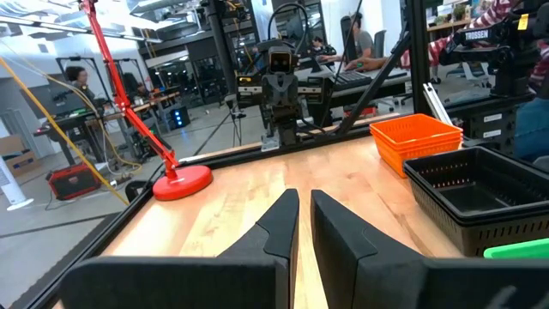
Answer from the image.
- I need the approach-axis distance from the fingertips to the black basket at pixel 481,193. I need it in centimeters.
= 25.6
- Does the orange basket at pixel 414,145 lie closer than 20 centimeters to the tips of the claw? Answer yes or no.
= No.
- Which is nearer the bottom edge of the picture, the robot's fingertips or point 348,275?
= Point 348,275.
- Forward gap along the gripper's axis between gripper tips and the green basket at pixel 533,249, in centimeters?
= 8.0
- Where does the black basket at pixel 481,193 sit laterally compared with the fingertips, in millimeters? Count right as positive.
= +282
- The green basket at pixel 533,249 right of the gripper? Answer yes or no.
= Yes.
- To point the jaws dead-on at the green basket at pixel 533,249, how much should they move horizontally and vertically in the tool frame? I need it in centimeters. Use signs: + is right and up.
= [+18.7, -8.4]
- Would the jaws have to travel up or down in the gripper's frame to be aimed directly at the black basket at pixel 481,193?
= down
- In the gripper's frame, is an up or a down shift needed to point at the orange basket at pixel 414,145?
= down
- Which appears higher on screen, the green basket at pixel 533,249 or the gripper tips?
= The gripper tips.
